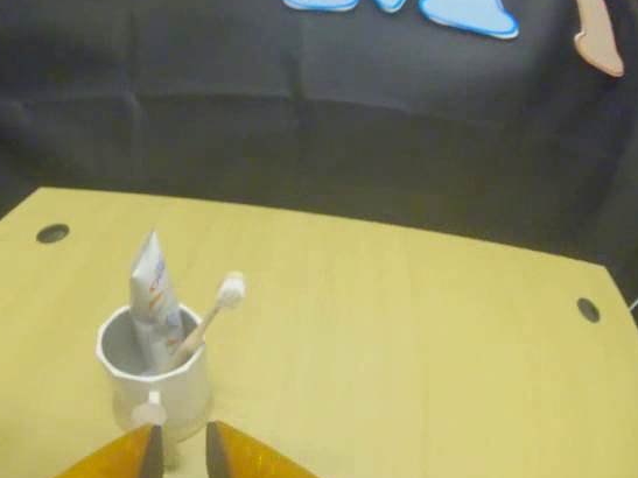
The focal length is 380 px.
The spot at pixel column 393, row 74 is how far from the camera?
A: 49.2 cm B: 163.3 cm C: 27.0 cm D: 89.7 cm
Answer: A
The spot at pixel column 242, row 6 is how far from the camera?
A: 75.6 cm B: 45.5 cm
Answer: B
The spot at pixel column 64, row 351 is how far from the camera?
A: 28.9 cm B: 19.3 cm
Answer: A
